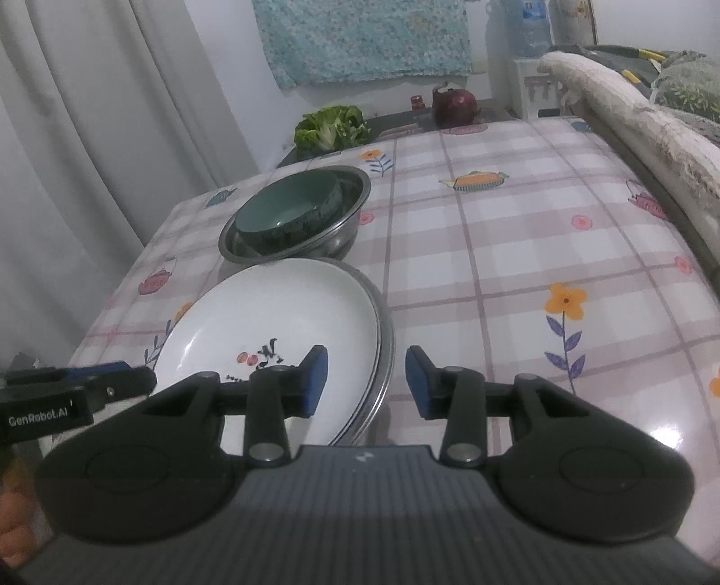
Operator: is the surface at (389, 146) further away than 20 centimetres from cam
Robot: Yes.
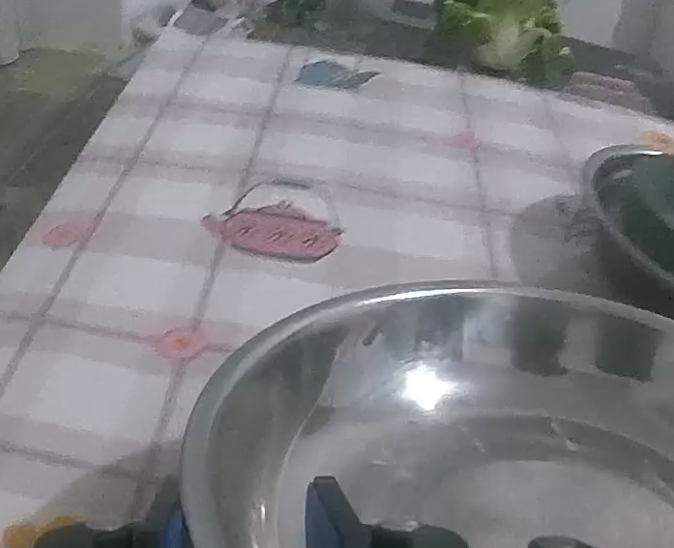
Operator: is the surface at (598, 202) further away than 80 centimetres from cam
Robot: No.
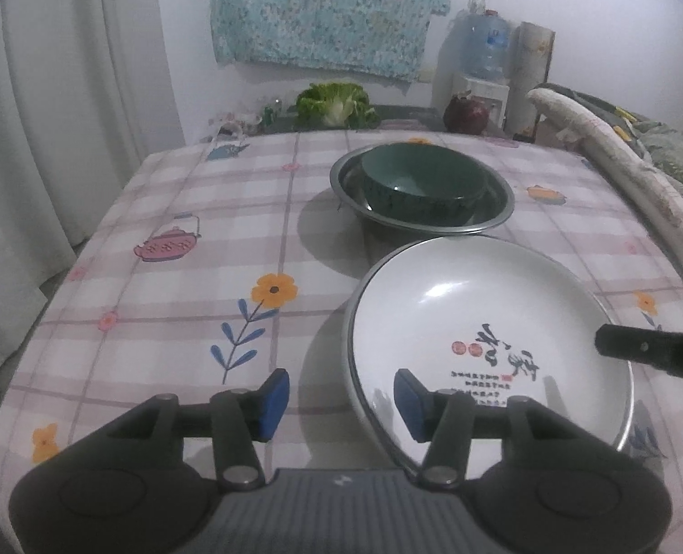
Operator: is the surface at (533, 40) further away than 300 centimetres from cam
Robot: No.
